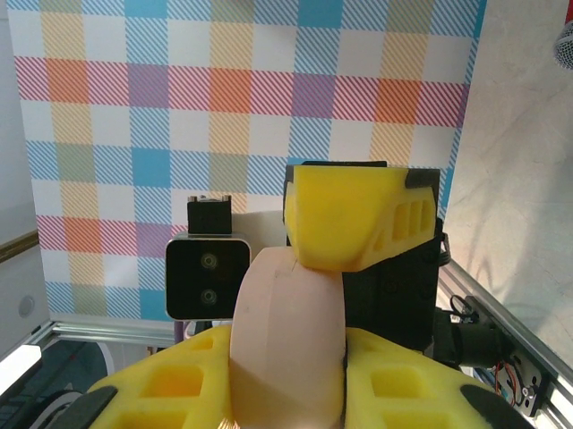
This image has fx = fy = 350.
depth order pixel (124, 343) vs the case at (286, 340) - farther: Pixel (124, 343).
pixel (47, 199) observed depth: 83 cm.
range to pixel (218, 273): 17 cm.
